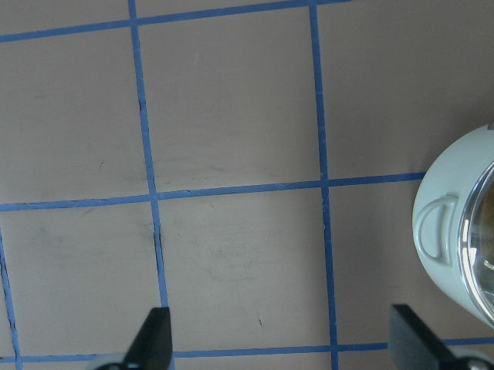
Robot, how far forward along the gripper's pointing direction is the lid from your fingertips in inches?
~10.7 inches.
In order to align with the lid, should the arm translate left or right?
Right.
